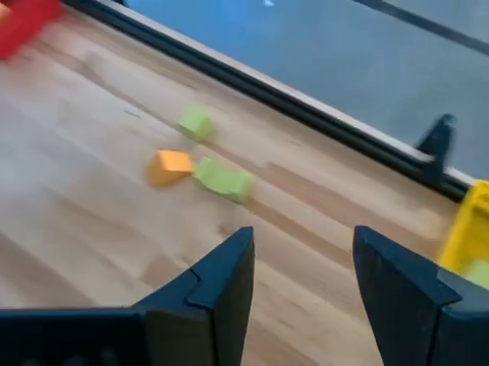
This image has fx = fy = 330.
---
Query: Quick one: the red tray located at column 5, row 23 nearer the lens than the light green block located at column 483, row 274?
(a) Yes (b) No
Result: (b) No
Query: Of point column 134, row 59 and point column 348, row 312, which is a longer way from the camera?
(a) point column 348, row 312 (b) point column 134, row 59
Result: (b) point column 134, row 59
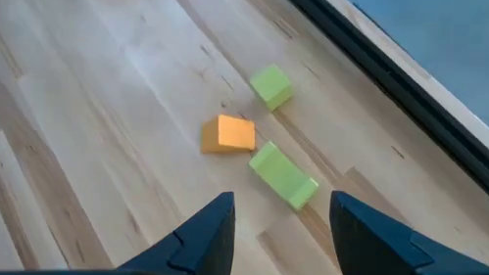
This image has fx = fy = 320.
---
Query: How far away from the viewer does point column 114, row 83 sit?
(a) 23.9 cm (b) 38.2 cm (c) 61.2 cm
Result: (b) 38.2 cm
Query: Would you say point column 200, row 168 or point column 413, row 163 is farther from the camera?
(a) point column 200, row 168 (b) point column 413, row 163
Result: (a) point column 200, row 168
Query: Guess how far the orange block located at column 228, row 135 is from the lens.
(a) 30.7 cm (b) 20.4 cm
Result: (a) 30.7 cm
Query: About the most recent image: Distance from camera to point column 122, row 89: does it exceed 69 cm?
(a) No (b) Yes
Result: (a) No
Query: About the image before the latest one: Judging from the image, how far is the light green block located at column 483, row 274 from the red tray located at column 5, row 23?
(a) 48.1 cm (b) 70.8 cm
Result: (b) 70.8 cm
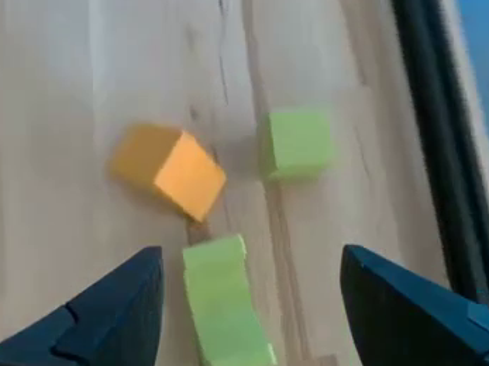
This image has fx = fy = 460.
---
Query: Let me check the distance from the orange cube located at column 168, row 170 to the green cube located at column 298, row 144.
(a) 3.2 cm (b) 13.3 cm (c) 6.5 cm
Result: (c) 6.5 cm
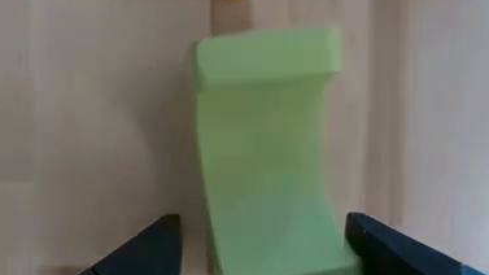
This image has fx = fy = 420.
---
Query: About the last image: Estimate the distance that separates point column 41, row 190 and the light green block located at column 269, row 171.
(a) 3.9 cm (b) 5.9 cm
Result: (b) 5.9 cm
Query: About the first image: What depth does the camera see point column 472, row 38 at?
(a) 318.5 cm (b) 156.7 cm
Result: (b) 156.7 cm
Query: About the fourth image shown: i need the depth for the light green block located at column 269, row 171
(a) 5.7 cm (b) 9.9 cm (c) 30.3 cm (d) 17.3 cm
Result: (b) 9.9 cm
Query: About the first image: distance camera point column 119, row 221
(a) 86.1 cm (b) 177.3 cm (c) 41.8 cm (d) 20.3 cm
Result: (c) 41.8 cm
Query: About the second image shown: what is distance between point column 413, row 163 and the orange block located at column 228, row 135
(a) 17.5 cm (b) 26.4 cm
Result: (a) 17.5 cm
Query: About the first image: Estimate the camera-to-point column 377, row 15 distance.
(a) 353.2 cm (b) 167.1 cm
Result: (b) 167.1 cm
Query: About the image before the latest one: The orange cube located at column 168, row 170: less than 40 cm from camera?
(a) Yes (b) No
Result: (a) Yes
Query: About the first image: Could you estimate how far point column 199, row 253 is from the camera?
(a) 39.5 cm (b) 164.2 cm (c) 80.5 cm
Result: (a) 39.5 cm
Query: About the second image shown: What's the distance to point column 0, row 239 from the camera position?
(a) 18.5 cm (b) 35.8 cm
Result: (b) 35.8 cm
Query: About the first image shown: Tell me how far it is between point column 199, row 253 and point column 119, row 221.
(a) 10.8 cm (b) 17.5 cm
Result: (a) 10.8 cm
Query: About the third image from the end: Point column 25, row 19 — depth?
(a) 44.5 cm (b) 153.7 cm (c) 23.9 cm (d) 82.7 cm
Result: (a) 44.5 cm
